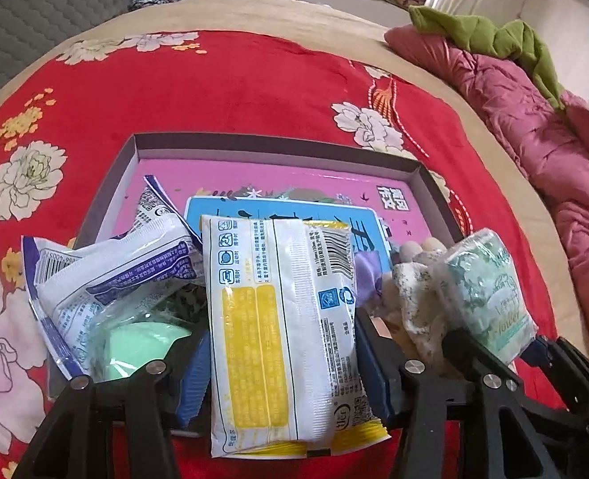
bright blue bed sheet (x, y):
not found
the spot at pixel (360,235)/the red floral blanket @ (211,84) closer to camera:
the spot at pixel (360,235)
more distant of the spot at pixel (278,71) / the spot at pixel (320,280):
the spot at pixel (278,71)
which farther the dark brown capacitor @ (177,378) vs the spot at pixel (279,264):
not in the image
